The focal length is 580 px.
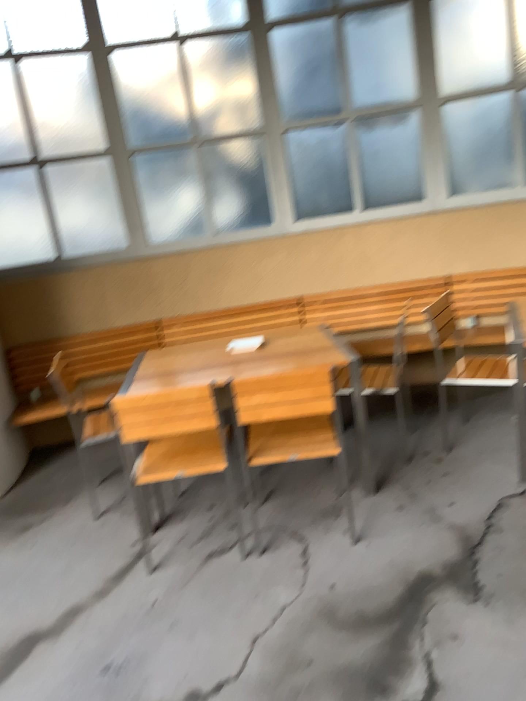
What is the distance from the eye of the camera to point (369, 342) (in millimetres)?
4109

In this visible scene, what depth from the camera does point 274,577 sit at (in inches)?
96.7

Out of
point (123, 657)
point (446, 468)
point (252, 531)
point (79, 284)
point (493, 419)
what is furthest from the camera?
point (79, 284)

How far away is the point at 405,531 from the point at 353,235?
2368mm

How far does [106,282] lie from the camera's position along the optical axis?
4242mm

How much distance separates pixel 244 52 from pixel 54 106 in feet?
4.57

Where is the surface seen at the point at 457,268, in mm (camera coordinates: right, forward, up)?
(1424, 4230, 542)

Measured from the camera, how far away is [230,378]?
8.81 ft

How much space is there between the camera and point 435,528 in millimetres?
2631

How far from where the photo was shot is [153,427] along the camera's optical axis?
245cm

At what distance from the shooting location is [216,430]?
253 cm

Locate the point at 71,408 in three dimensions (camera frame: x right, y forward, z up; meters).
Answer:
(-1.33, 4.05, -0.45)

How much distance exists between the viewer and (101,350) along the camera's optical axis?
13.9ft

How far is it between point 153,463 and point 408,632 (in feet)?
4.20

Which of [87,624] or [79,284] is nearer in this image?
[87,624]

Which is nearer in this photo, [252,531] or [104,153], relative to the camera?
[252,531]

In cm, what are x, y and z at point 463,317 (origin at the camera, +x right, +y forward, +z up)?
(146, 421, 18)

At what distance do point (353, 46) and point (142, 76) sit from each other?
1.52 m

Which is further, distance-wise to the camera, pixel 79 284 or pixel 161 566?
pixel 79 284

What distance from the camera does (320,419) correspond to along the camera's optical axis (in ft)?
9.00

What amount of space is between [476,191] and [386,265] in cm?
84

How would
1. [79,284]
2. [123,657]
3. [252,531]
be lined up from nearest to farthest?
[123,657], [252,531], [79,284]

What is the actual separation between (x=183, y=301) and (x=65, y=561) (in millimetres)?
2096
